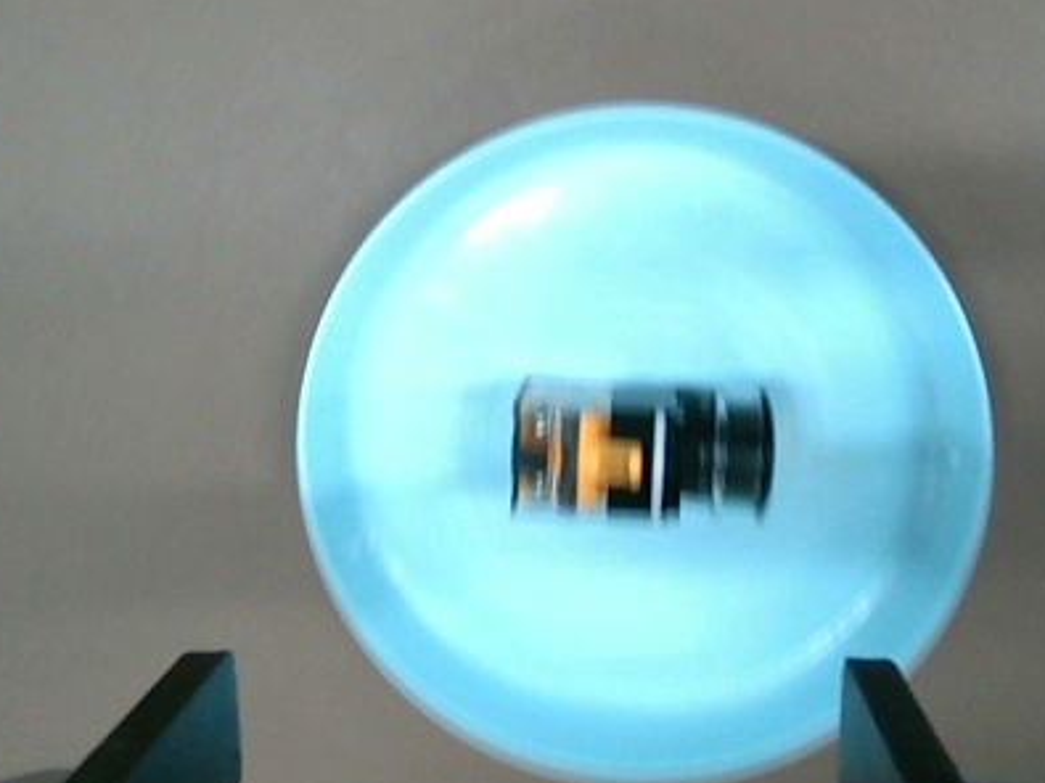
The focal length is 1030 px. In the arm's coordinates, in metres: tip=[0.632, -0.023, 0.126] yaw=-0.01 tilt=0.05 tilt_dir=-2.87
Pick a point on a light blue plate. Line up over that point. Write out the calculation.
Light blue plate: pixel (638, 242)
Spot straight below the gripper: (591, 495)
Offset right in the picture ~ 0.014 m
Offset up in the picture ~ 0.073 m
Picture right, in the arm's axes = (cos(yaw), sin(yaw)) = (cos(-0.01), sin(-0.01)) = (1.000, -0.010)
Picture up, in the arm's axes = (-sin(yaw), cos(yaw)) = (0.010, 1.000)
Move = offset right * picture right + offset up * picture up = 0.014 * (1.000, -0.010) + 0.073 * (0.010, 1.000) = (0.015, 0.073) m
New position = tip + move = (0.632, -0.023) + (0.015, 0.073) = (0.647, 0.050) m
Distance to move = sqrt(0.015**2 + 0.073**2) = 0.075 m
Already lined up (within 0.02 m)? 0.075 >= 0.02, so no
